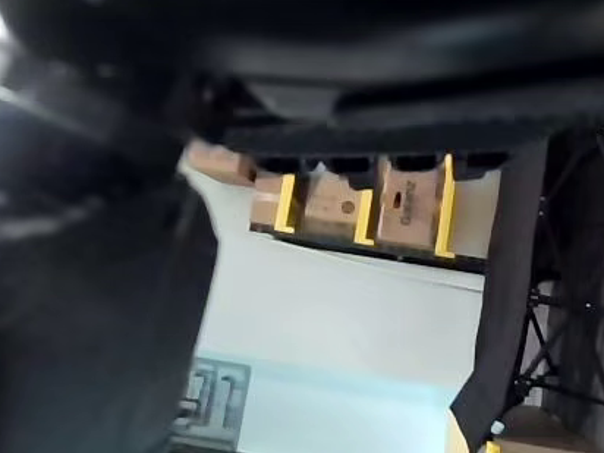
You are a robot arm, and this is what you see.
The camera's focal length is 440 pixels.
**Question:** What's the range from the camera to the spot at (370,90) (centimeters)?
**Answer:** 5.9 centimeters.

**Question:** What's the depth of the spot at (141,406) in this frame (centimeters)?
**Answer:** 7.0 centimeters.

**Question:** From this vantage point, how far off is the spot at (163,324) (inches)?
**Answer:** 2.7 inches.

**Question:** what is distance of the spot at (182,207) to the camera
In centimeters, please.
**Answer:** 7.0 centimeters.

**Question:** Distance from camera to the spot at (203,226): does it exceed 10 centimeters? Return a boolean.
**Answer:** False

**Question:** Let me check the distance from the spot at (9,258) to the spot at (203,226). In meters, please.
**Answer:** 0.028 meters.

